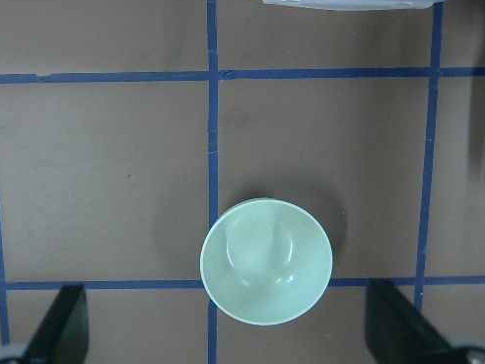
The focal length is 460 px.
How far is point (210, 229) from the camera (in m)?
0.519
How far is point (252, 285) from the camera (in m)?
0.511
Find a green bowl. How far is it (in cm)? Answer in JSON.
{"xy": [267, 251], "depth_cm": 51.8}
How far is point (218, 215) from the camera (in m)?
0.517
